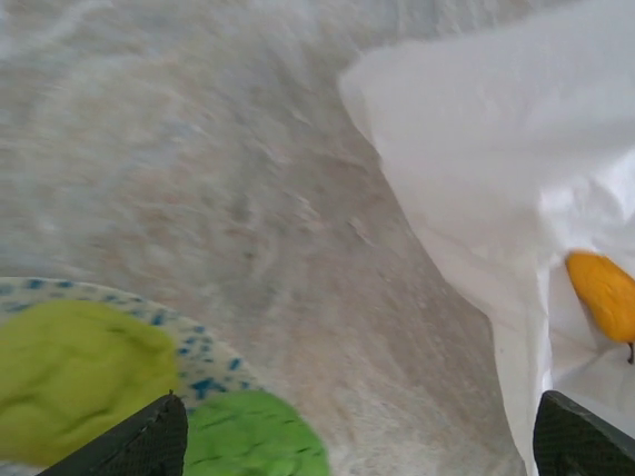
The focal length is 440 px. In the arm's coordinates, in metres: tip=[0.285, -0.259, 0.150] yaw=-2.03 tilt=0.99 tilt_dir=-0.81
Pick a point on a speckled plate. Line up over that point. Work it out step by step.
Speckled plate: pixel (218, 375)
Going straight down, the gripper lands at: (258, 436)
Error right in the picture ≈ -0.008 m
Error up in the picture ≈ 0.030 m
Picture right, in the arm's axes = (cos(yaw), sin(yaw)) = (cos(-2.03), sin(-2.03)) = (-0.443, -0.896)
Picture up, in the arm's axes = (-sin(yaw), cos(yaw)) = (0.896, -0.443)
Move = error right × picture right + error up × picture up = -0.008 × (-0.443, -0.896) + 0.030 × (0.896, -0.443) = (0.030, -0.006) m
Goal = tip + move = (0.285, -0.259) + (0.030, -0.006) = (0.315, -0.265) m
Length of the move = √(0.030² + (-0.006)²) = 0.031 m
Lined up to begin with (within 0.02 m)? 0.031 ≥ 0.02, so no
